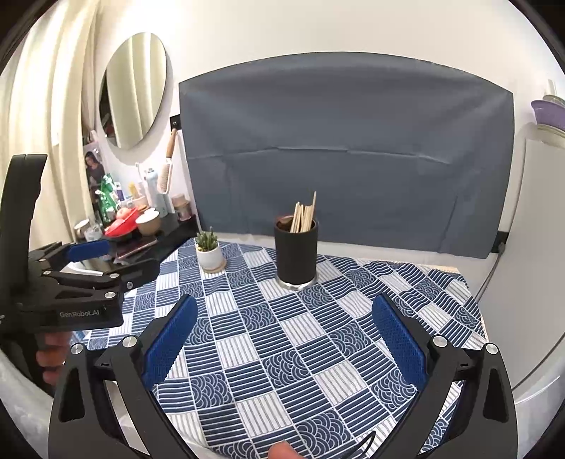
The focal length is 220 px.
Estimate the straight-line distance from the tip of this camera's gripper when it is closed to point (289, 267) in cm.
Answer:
40.6

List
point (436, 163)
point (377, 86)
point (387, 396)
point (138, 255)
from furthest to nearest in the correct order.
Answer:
point (138, 255)
point (436, 163)
point (377, 86)
point (387, 396)

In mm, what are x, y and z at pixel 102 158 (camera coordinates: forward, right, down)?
(891, -1054, -452)

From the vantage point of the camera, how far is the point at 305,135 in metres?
0.58

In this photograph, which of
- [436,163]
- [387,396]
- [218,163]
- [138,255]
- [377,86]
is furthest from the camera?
[218,163]

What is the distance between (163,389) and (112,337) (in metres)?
0.23

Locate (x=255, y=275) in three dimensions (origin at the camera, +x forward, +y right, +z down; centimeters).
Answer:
(61.0, -7.5, 11.6)

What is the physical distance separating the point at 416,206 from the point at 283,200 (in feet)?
1.42

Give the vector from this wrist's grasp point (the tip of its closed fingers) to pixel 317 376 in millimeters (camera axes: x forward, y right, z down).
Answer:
(203, 66, 221)

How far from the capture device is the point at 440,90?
1.261ft

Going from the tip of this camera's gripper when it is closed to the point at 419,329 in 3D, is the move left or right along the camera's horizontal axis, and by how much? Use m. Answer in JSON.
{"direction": "right", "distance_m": 0.061}

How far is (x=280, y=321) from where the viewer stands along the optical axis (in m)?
0.46

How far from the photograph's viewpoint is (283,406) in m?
0.28

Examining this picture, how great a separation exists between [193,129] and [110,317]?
2.515 ft

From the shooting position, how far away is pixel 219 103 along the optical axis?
0.61m

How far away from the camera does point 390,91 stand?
17.54 inches

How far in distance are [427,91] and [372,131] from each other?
0.735ft

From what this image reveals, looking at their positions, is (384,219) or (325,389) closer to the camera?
(325,389)

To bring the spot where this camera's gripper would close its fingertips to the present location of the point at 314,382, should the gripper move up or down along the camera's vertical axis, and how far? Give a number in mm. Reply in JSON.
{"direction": "down", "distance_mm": 228}

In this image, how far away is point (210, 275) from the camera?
616mm

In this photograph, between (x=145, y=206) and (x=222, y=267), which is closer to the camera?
(x=222, y=267)

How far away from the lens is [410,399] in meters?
0.25

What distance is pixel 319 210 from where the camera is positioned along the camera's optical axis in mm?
686

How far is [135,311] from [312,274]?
497 mm

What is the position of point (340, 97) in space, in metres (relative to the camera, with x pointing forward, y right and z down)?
(0.501, 0.164, -0.384)

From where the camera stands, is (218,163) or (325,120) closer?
(325,120)

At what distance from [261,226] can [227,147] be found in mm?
306
